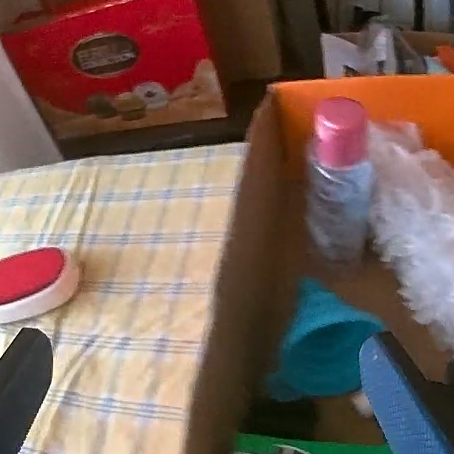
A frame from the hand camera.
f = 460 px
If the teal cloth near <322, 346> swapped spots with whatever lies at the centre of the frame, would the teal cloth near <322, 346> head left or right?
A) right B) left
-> B
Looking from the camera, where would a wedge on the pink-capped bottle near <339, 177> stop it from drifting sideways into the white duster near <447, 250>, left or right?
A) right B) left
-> A
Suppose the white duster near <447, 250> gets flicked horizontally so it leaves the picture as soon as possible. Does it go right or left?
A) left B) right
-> B
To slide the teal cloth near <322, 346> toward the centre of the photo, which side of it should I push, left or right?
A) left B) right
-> B
